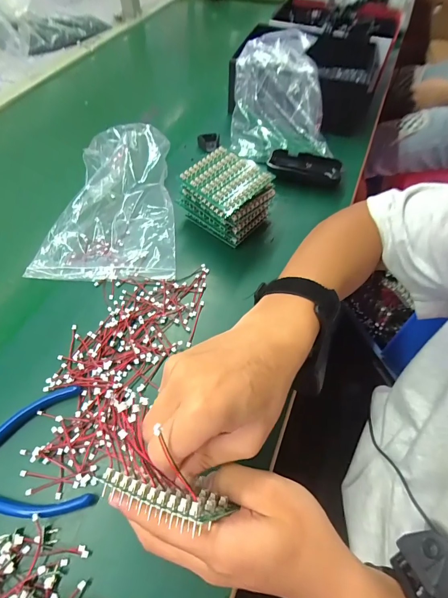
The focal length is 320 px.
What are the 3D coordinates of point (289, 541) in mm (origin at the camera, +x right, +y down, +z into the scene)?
(37, 138, 181)

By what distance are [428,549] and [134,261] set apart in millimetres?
381

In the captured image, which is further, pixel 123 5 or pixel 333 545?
pixel 123 5

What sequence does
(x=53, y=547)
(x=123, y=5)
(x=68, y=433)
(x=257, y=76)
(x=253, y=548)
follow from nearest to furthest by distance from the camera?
(x=253, y=548), (x=53, y=547), (x=68, y=433), (x=257, y=76), (x=123, y=5)

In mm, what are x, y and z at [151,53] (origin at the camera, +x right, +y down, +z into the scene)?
(-200, -675, 875)

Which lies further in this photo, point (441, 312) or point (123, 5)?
point (123, 5)

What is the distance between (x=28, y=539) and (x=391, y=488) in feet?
1.197

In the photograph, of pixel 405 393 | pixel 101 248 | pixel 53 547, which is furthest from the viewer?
pixel 101 248

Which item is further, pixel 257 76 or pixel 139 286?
pixel 257 76

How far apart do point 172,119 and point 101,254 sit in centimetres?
80.8

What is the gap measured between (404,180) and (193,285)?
96.0 centimetres

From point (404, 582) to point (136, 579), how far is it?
0.634ft

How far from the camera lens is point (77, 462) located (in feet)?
0.910

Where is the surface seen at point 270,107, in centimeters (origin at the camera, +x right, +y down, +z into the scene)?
(7.8, -31.8, 52.7)

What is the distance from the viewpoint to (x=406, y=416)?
36.9 centimetres

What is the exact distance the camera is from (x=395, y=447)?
37.6 centimetres

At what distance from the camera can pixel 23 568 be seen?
0.784 feet

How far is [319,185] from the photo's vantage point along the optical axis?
0.478 metres

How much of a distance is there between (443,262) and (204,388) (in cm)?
23.8

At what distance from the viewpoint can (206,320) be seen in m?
0.363

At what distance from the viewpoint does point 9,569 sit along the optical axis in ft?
0.772

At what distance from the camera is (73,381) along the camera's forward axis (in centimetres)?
31.2

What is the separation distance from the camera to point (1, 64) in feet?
2.612
